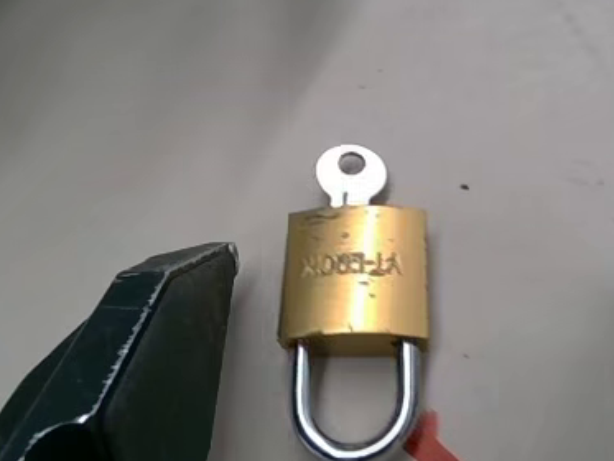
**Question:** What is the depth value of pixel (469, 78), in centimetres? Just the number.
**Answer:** 12.9

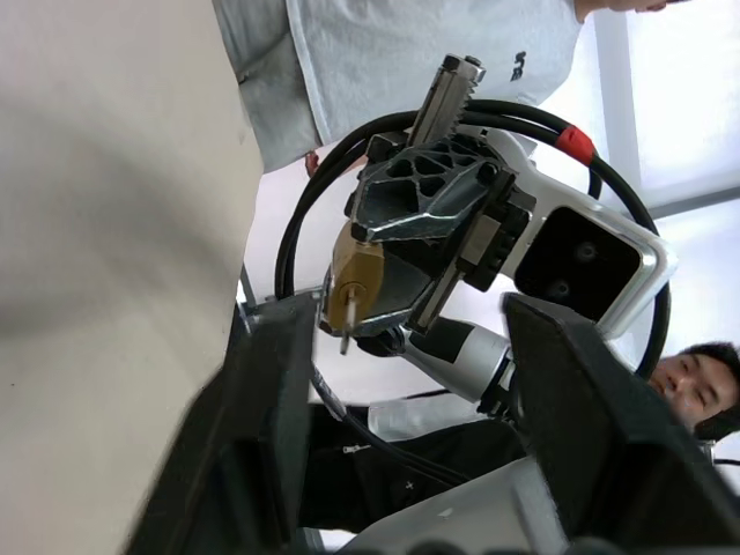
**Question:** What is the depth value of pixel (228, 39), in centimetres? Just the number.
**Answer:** 70.5

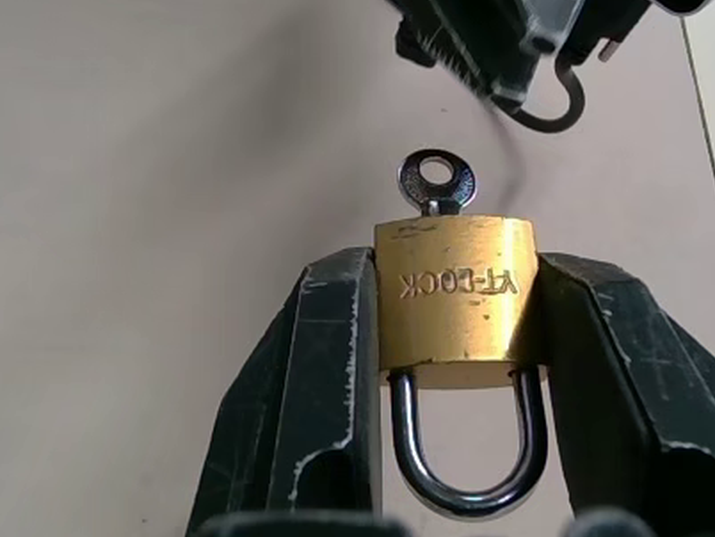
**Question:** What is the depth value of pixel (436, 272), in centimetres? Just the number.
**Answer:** 9.6

